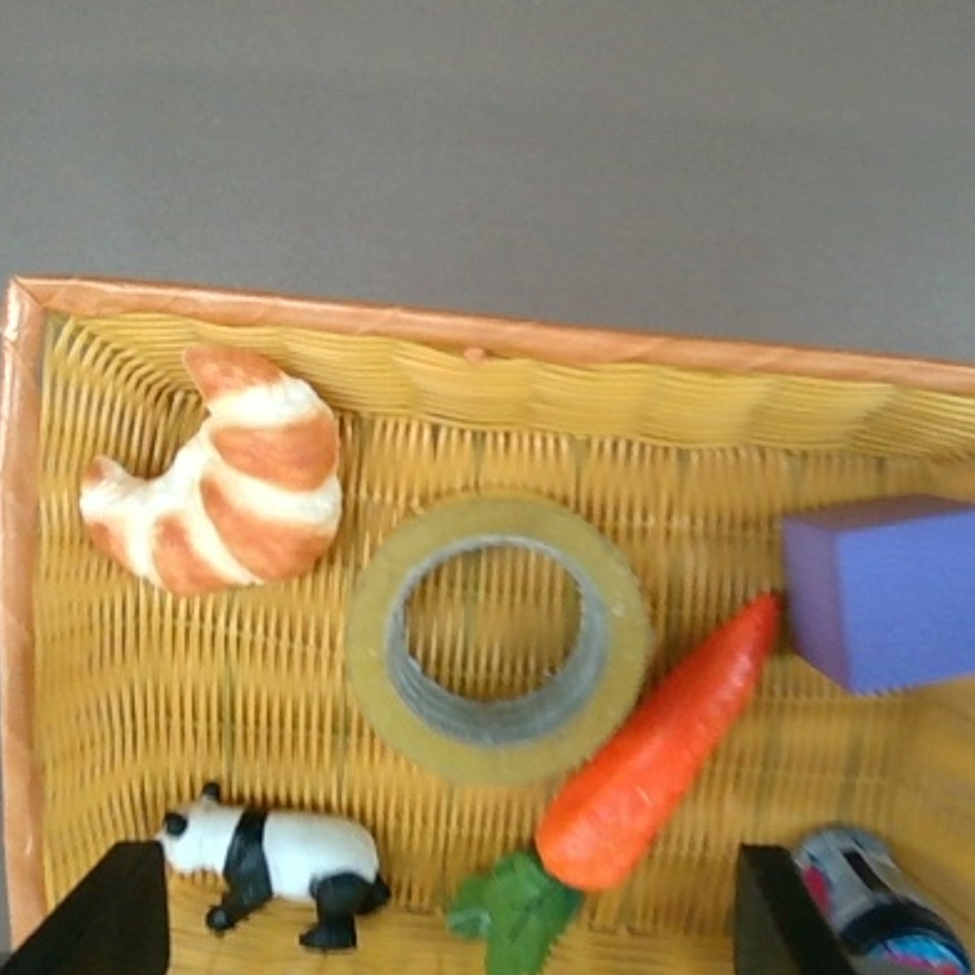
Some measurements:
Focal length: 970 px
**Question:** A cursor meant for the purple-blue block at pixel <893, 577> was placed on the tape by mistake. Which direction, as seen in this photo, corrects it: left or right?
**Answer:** Right

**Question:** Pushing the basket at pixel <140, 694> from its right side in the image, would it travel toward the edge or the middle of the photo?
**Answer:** The edge

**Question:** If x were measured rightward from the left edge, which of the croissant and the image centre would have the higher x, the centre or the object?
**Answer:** The centre

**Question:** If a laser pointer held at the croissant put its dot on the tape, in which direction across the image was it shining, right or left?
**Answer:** Right

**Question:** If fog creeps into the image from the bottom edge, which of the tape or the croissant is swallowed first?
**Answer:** The tape

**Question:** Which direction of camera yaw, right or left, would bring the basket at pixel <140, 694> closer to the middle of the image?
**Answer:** Left

